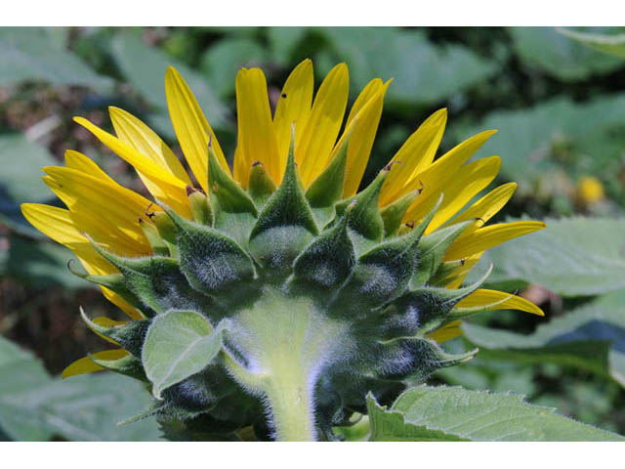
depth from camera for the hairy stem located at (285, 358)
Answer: About 38 centimeters from the camera.
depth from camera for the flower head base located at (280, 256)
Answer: About 37 centimeters from the camera.
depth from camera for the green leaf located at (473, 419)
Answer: About 37 centimeters from the camera.
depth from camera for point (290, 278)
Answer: About 38 centimeters from the camera.
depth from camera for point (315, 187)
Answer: About 38 centimeters from the camera.
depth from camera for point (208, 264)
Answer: About 37 centimeters from the camera.
